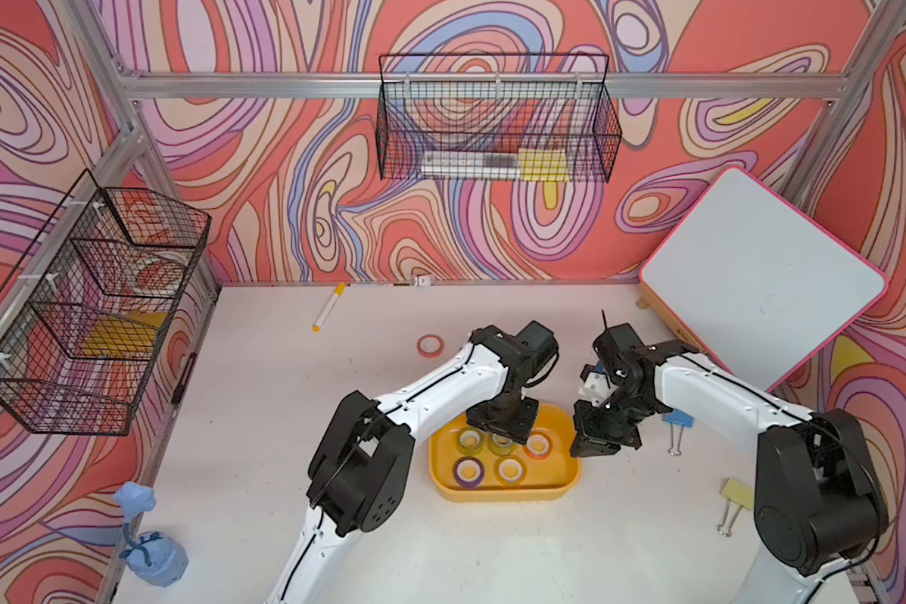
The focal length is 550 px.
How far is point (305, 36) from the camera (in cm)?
87.5
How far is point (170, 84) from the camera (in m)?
0.902
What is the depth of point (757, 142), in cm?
101.5
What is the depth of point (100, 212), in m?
0.827
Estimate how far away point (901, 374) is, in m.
0.819
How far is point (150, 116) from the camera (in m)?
0.954
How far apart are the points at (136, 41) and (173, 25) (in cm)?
7.0
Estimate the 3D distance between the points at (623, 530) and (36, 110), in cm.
104.3
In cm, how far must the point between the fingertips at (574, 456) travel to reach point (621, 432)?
12.6
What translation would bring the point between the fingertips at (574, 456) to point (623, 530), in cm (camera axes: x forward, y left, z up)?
-1.6, -7.4, -11.5
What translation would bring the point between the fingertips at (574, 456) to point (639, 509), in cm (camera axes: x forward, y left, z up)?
1.0, -10.8, -8.8
